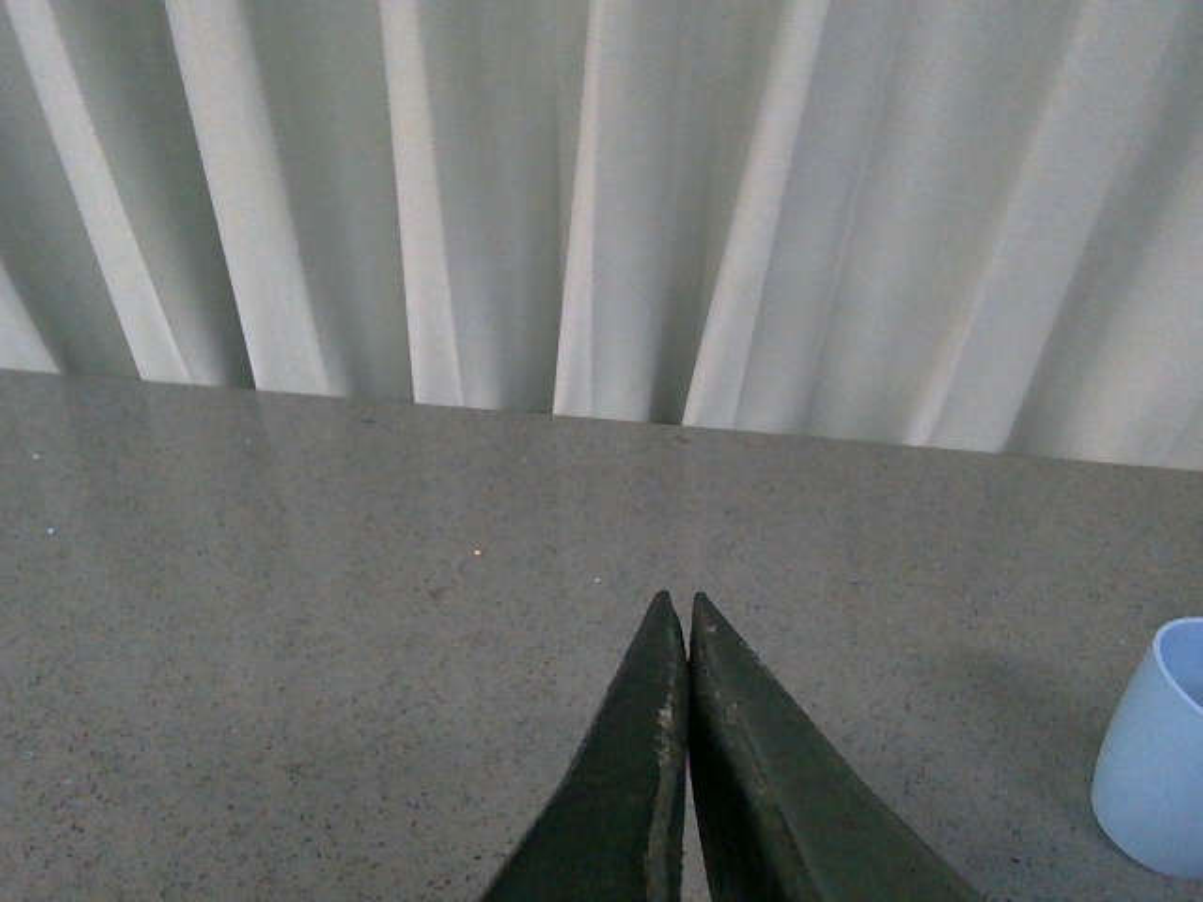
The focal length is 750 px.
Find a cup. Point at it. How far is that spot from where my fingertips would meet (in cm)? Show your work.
Where the fingertips would meet: pixel (666, 620), depth ≈ 10.2 cm
Cup: pixel (1147, 797), depth ≈ 32.7 cm
Forward = object depth - fingertip depth = 32.7 - 10.2 = 22.5 cm
Right of the fingertips ≈ 23.1 cm
Down from the fingertips ≈ 12.6 cm
Straight-line distance = sqrt(forward^2 + right^2 + down^2) = sqrt(22.5^2 + 23.1^2 + 12.6^2) = 34.6 cm
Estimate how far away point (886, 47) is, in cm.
49.4
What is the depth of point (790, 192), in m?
0.543
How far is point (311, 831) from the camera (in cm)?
34.6
